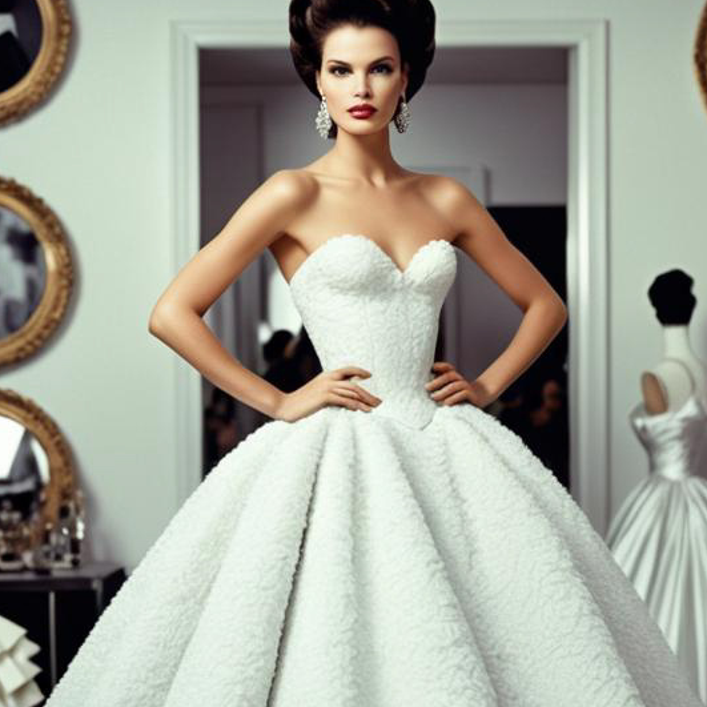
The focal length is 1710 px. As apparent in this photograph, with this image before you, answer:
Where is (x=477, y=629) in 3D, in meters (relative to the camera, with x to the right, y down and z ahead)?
(0.28, 0.63, 3.88)

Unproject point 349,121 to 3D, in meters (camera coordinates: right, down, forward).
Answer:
(-0.01, -0.57, 4.29)

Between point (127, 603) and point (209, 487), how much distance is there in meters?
0.34

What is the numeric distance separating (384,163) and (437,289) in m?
0.36

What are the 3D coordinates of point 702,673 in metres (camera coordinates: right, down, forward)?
(1.27, 1.16, 6.16)

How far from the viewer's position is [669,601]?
6228 mm

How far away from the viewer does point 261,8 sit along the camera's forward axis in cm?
691

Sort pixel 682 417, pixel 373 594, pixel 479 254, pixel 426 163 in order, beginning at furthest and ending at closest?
pixel 426 163
pixel 682 417
pixel 479 254
pixel 373 594

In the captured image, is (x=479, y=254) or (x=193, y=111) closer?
(x=479, y=254)

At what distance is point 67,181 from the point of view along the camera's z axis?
22.7 feet

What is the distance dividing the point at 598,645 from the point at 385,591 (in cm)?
50

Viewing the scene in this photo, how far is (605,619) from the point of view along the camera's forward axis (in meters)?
4.04

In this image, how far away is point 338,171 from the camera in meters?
4.35

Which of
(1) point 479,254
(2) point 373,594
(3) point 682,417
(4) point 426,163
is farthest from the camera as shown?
(4) point 426,163

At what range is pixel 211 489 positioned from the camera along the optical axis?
4058mm

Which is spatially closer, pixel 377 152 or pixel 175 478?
pixel 377 152

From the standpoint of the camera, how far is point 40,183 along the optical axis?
6.91 m

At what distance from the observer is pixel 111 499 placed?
687 cm

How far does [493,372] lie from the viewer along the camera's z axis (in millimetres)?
4470

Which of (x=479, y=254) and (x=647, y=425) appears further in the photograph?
(x=647, y=425)

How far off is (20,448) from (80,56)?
5.16 feet

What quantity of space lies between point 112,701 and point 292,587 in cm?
49

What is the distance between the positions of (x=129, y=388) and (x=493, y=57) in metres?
2.72
